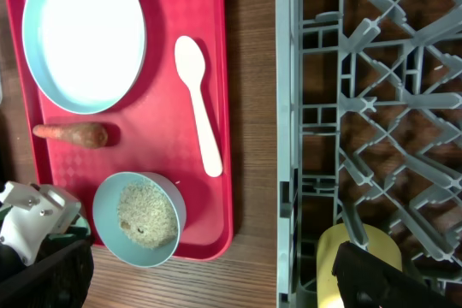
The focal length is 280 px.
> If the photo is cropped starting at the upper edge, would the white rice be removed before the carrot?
no
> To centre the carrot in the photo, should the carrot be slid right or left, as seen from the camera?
right
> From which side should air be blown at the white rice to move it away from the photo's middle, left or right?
right
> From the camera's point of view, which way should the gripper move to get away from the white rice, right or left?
right
